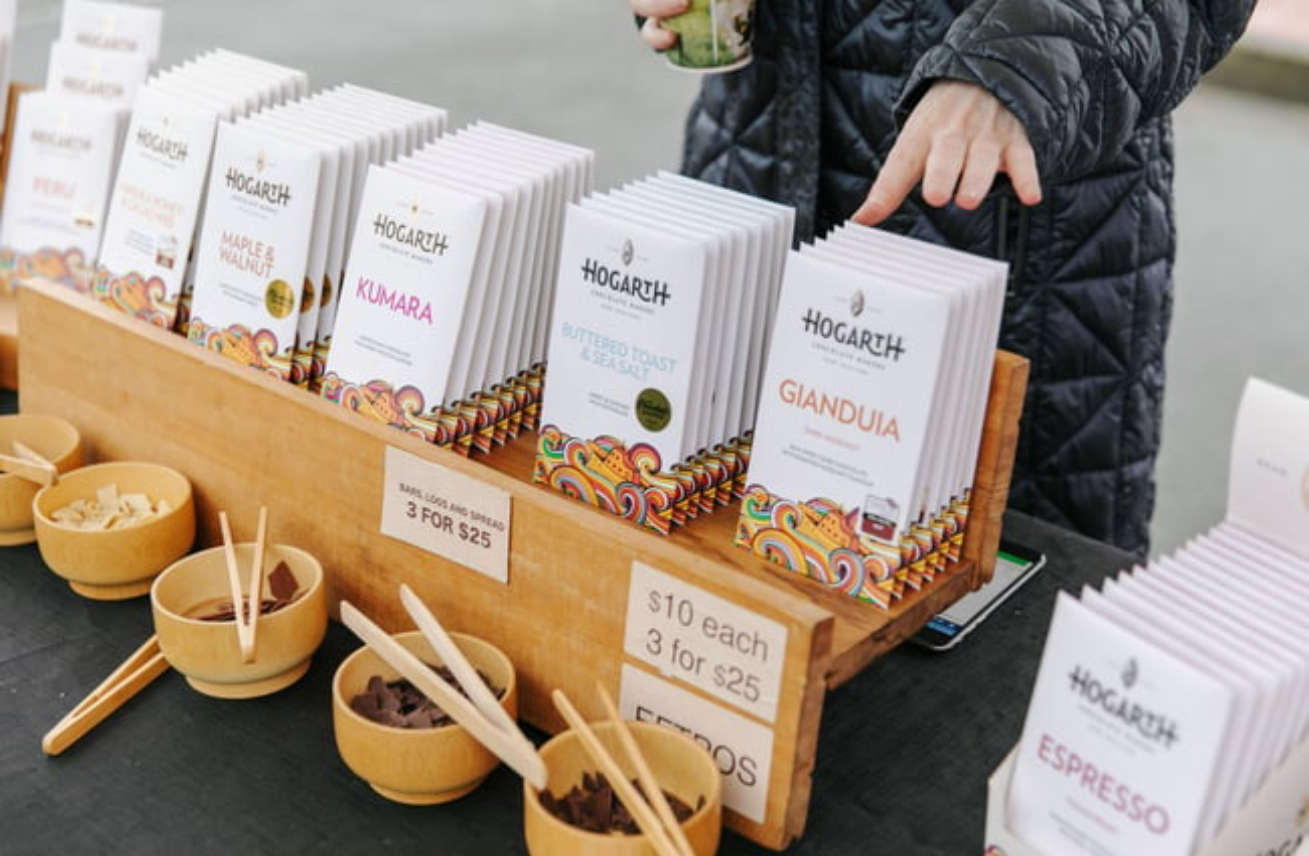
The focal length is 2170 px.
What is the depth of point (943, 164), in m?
1.17
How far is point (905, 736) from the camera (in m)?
1.17
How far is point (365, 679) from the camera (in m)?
1.13
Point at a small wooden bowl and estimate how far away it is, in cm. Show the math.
Pixel: (417, 748)
Opposite edges: (341, 758), (516, 687)
Size in pixels = √((516 - 341)² + (758 - 687)²) = 189 px
Actual size ≈ 9.5 cm
Depth = focal length × actual size / size in pixels = 2170 × 9.5 / 189 = 109.1 cm
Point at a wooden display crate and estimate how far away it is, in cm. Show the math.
Pixel: (542, 548)
Opposite edges: (19, 379), (881, 653)
Size in pixels = √((881 - 19)² + (653 - 379)²) = 904 px
Actual size ≈ 49.9 cm
Depth = focal length × actual size / size in pixels = 2170 × 49.9 / 904 = 119.8 cm
